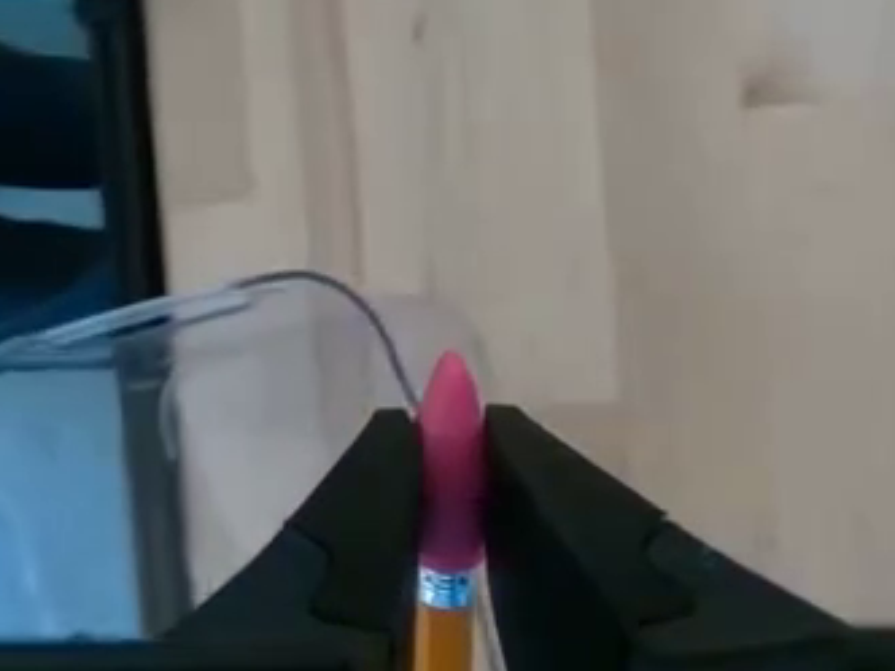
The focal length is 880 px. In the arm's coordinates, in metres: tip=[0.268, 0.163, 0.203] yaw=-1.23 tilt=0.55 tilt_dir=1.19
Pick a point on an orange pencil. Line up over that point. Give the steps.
Orange pencil: pixel (448, 416)
Where the gripper would land: (668, 352)
Offset right in the picture: about 0.001 m
Offset up in the picture: about 0.005 m (measured in the arm's xy plane; from this camera angle, the point appears below the landing spot)
Picture right, in the arm's axes = (cos(yaw), sin(yaw)) = (cos(-1.23), sin(-1.23)) = (0.334, -0.942)
Picture up, in the arm's axes = (-sin(yaw), cos(yaw)) = (0.942, 0.334)
Move = offset right * picture right + offset up * picture up = 0.001 * (0.334, -0.942) + 0.005 * (0.942, 0.334) = (0.005, 0.001) m
Target = tip + move = (0.268, 0.163) + (0.005, 0.001) = (0.273, 0.164) m
Distance to move = sqrt(0.005^2 + 0.001^2) = 0.005 m
Lined up before moving (within 0.02 m)? 0.005 < 0.02, so yes
